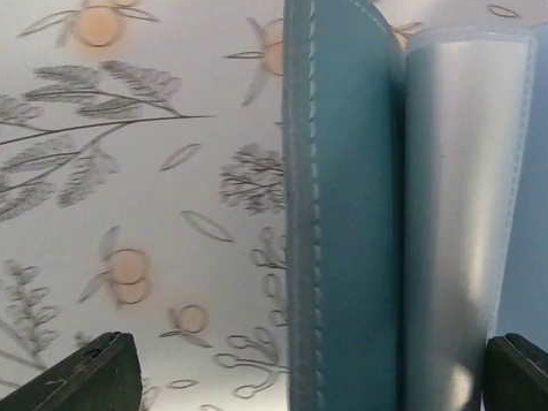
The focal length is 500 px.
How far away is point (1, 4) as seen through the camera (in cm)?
12.4

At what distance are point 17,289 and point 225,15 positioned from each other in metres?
0.085

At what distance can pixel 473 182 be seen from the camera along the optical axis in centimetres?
8.7

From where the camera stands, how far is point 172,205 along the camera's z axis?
12.6 centimetres

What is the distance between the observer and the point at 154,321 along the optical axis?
0.126m

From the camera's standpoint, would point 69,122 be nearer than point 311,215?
No

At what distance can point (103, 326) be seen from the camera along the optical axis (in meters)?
0.125

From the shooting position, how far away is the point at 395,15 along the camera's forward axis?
0.130 meters

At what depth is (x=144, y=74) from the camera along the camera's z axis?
126 millimetres

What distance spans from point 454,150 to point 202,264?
0.068m

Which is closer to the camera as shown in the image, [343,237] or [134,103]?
[343,237]

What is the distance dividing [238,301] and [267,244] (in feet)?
0.052

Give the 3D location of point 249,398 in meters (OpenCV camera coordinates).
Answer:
(-0.006, 0.048, 0.127)

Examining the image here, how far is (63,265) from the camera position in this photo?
4.90 inches

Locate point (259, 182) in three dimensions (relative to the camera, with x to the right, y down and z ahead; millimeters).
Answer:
(-3, -6, 128)

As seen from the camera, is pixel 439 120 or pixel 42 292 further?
pixel 42 292

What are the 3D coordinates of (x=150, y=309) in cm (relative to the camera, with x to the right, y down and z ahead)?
(-3.0, 2.5, 12.6)

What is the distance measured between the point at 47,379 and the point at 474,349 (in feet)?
0.234

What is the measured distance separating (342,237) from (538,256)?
0.061 m

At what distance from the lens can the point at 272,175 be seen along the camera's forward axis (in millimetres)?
128
